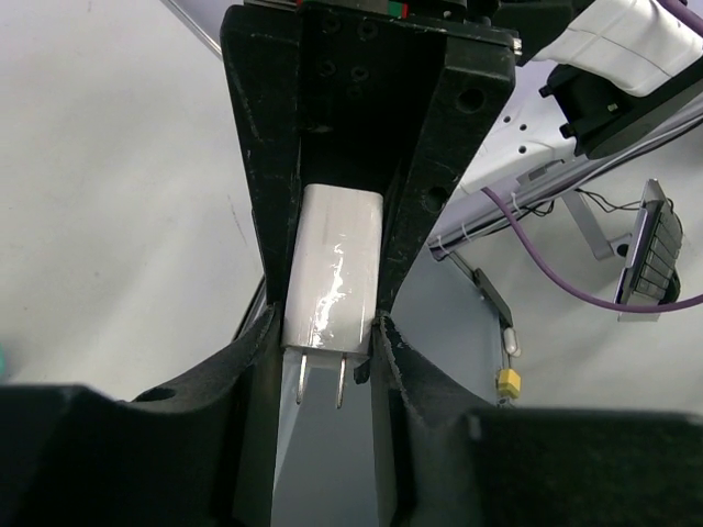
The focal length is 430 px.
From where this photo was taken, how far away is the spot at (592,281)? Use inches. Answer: The spot at (592,281) sits about 34.3 in away.
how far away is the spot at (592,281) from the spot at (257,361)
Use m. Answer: ~0.932 m
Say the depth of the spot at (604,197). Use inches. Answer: Looks like 29.9 in.
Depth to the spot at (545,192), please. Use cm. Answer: About 70.9 cm.
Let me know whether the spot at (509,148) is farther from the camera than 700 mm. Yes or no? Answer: no
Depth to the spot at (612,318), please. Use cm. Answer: 90.4 cm from the camera.
